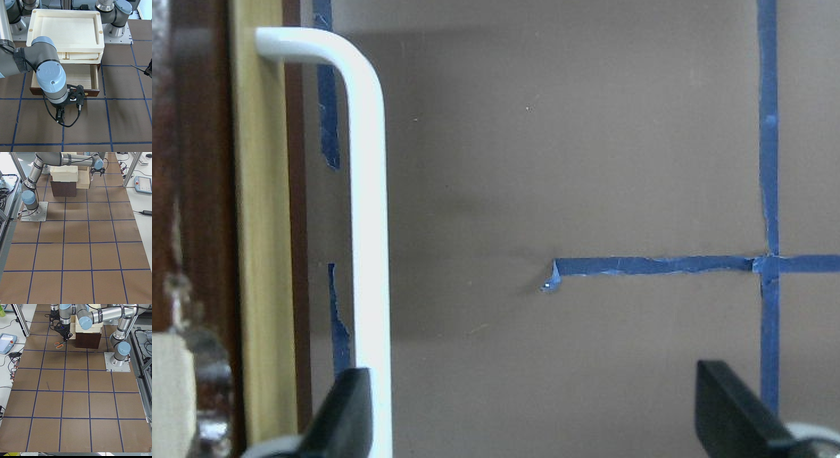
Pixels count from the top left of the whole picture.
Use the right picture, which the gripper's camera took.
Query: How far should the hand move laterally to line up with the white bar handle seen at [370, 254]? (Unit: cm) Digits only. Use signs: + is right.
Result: -4.9
